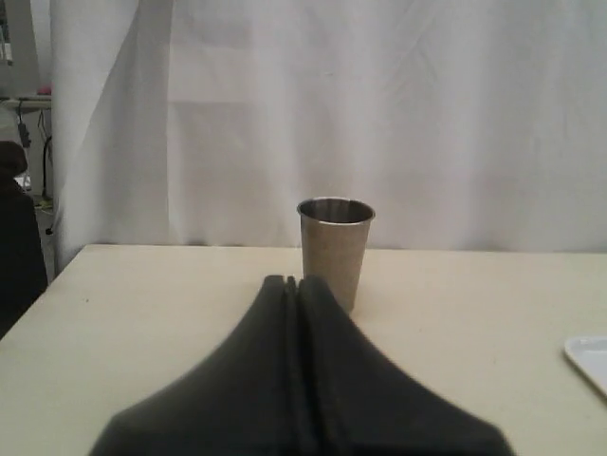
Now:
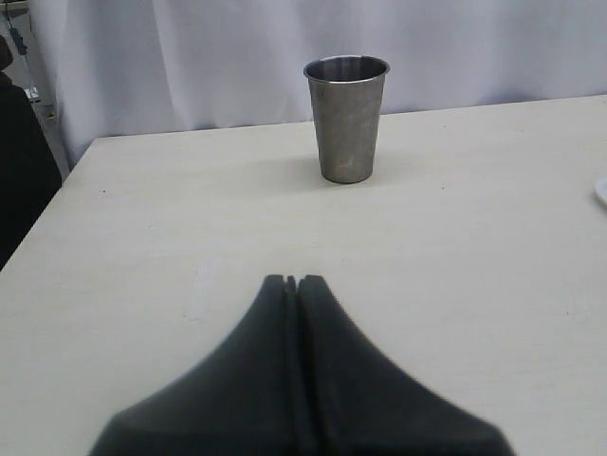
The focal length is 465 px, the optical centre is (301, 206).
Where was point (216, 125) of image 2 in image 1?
[207, 243]
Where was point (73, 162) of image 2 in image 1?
[61, 267]
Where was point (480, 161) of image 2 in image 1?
[456, 308]
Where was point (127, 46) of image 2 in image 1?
[136, 164]
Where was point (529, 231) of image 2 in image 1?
[503, 387]
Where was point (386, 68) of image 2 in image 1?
[372, 214]
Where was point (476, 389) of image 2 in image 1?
out of view
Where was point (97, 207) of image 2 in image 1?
[77, 318]
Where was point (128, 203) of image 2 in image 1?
[109, 317]
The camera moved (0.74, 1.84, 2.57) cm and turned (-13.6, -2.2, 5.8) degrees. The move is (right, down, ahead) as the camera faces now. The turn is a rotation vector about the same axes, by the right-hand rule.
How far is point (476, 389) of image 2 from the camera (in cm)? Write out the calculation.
Same point in image 1: out of view, so can't triangulate
Estimated depth ~ 29.7 cm
